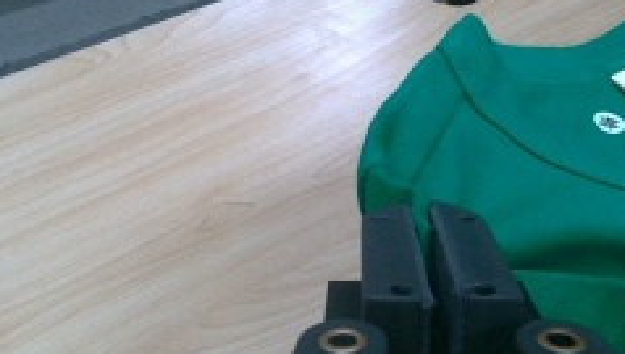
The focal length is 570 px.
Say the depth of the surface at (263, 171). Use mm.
331 mm
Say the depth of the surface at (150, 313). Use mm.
274 mm
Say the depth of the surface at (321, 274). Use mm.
283 mm
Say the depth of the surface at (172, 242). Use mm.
301 mm
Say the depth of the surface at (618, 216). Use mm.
154 mm
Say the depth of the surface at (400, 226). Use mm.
98 mm
